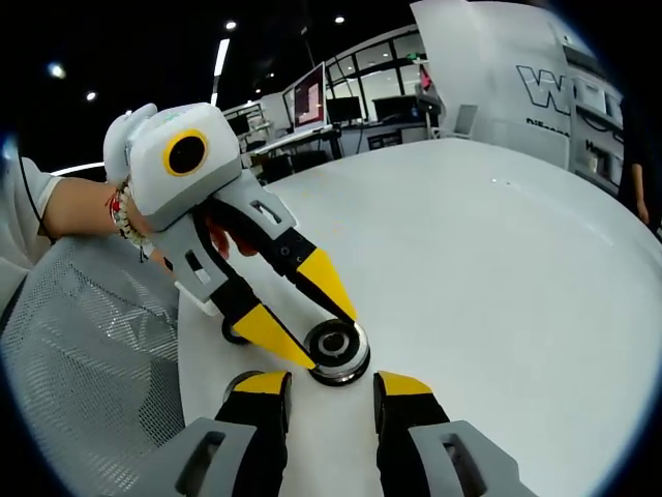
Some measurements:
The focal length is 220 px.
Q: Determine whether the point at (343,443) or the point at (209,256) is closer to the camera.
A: the point at (343,443)
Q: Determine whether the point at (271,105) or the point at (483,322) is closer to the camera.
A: the point at (483,322)
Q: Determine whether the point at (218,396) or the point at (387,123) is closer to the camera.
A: the point at (218,396)
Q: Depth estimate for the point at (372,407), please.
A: about 10.8 centimetres
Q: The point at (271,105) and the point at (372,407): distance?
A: about 585.1 centimetres
